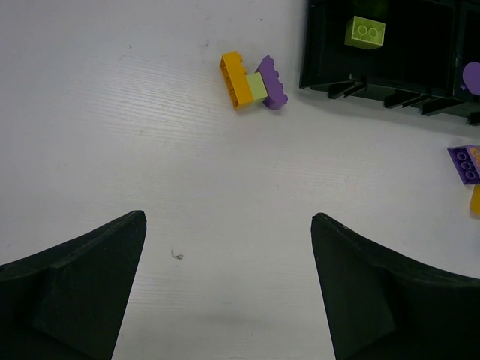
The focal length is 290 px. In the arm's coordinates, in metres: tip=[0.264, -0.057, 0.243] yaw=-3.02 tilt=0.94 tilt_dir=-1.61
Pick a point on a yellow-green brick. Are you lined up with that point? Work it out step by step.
Yellow-green brick: pixel (256, 82)
Where the gripper would land, going straight down: (195, 205)
Offset right in the picture ≈ 0.069 m
Offset up in the picture ≈ 0.152 m
Picture right, in the arm's axes = (cos(yaw), sin(yaw)) = (cos(-3.02), sin(-3.02)) = (-0.993, -0.121)
Picture up, in the arm's axes = (-sin(yaw), cos(yaw)) = (0.121, -0.993)
Move = offset right × picture right + offset up × picture up = 0.069 × (-0.993, -0.121) + 0.152 × (0.121, -0.993) = (-0.050, -0.159) m
Goal = tip + move = (0.264, -0.057) + (-0.050, -0.159) = (0.214, -0.216) m
Length of the move = √((-0.050)² + (-0.159)²) = 0.167 m
Lined up (within 0.02 m)? 0.167 ≥ 0.02, so no
